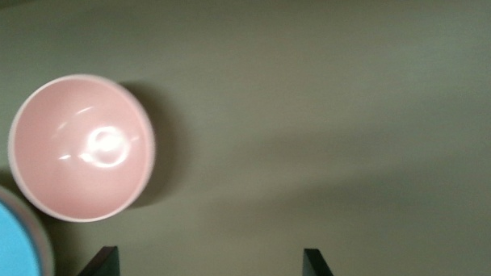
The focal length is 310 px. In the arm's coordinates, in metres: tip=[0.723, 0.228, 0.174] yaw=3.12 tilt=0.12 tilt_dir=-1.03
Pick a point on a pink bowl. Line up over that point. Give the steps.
Pink bowl: pixel (82, 144)
Where the gripper would land: (233, 194)
Gap right in the picture ≈ -0.159 m
Gap up in the picture ≈ 0.056 m
Picture right, in the arm's axes = (cos(yaw), sin(yaw)) = (cos(3.12), sin(3.12)) = (-1.000, 0.022)
Picture up, in the arm's axes = (-sin(yaw), cos(yaw)) = (-0.022, -1.000)
Move = gap right × picture right + gap up × picture up = -0.159 × (-1.000, 0.022) + 0.056 × (-0.022, -1.000) = (0.158, -0.059) m
Goal = tip + move = (0.723, 0.228) + (0.158, -0.059) = (0.881, 0.169) m
Distance to move = √(0.158² + (-0.059)²) = 0.169 m
Lined up already (within 0.02 m)? 0.169 ≥ 0.02, so no
